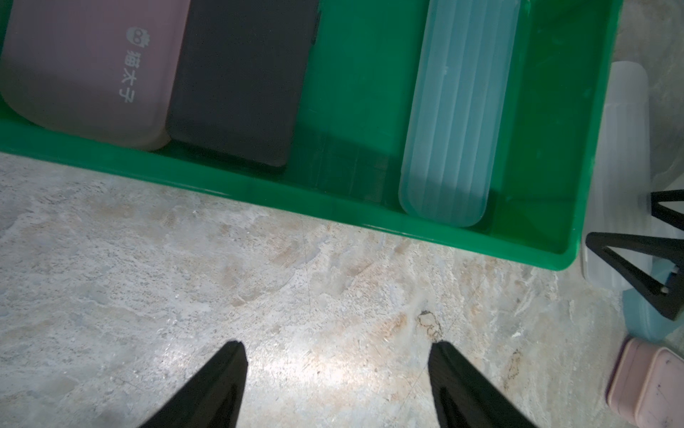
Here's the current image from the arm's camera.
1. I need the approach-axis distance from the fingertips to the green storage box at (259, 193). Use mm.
roughly 42 millimeters
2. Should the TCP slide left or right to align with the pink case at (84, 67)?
left
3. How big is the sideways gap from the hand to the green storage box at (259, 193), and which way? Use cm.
3.7 centimeters to the left
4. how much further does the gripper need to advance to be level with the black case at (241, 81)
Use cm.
roughly 9.2 centimeters
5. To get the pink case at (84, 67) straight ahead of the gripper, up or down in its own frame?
up
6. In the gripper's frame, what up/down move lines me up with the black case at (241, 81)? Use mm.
90 millimeters up
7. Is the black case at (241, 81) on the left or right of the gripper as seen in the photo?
left
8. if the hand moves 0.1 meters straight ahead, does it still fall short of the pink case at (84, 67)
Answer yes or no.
no
